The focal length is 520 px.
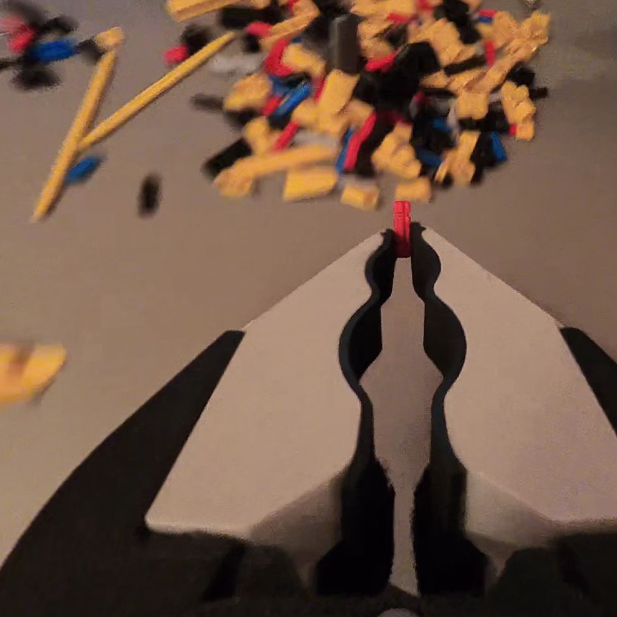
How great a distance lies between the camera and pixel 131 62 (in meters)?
0.265

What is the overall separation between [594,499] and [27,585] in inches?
2.64

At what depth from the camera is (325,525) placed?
0.234 feet

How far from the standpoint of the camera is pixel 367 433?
77 millimetres

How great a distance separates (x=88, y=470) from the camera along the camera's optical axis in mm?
79

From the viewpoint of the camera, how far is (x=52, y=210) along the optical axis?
0.807ft

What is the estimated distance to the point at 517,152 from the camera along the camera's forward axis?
24.2 centimetres

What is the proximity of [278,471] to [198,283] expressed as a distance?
0.168 metres

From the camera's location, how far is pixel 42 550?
0.070 meters

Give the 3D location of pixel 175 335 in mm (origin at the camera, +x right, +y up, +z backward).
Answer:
(-50, -10, -228)

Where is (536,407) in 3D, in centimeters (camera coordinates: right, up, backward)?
(3.5, -1.5, -7.5)

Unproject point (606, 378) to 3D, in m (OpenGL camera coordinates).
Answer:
(0.049, -0.012, -0.078)

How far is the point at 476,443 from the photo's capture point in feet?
0.236

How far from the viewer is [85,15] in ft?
0.899
